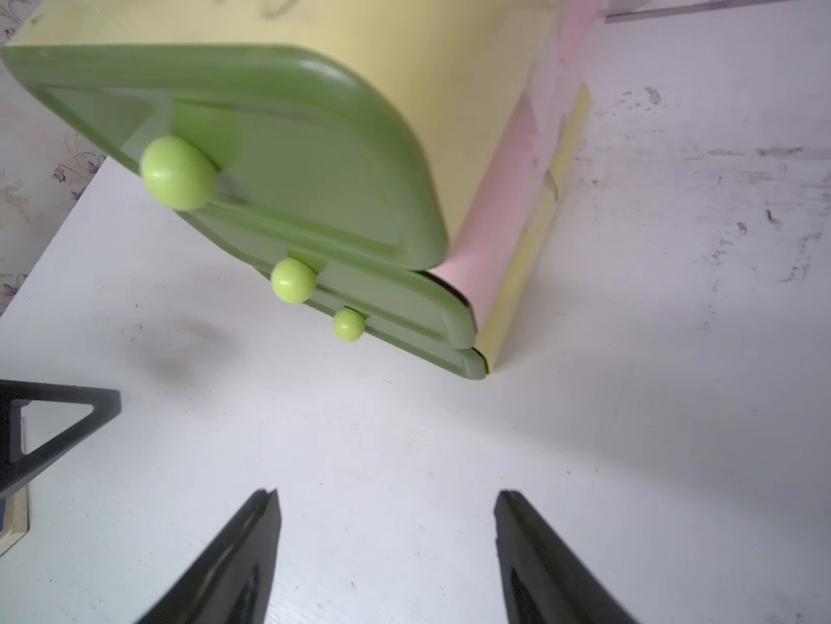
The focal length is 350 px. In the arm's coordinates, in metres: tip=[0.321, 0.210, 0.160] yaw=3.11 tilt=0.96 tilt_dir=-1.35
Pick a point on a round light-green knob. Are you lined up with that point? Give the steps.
Round light-green knob: at (176, 167)
Going straight down, the gripper lands at: (456, 501)
Offset right in the image ≈ -0.059 m
Offset up in the image ≈ 0.095 m
Image right, in the arm's axes = (cos(yaw), sin(yaw)) = (cos(3.11), sin(3.11)) = (-1.000, 0.032)
Image up, in the arm's axes = (-sin(yaw), cos(yaw)) = (-0.032, -1.000)
Move = offset right * image right + offset up * image up = -0.059 * (-1.000, 0.032) + 0.095 * (-0.032, -1.000) = (0.056, -0.097) m
New position = tip + move = (0.321, 0.210) + (0.056, -0.097) = (0.377, 0.113) m
Distance to move = sqrt(0.056^2 + (-0.097)^2) = 0.112 m
Lined up (within 0.02 m)? 0.112 >= 0.02, so no
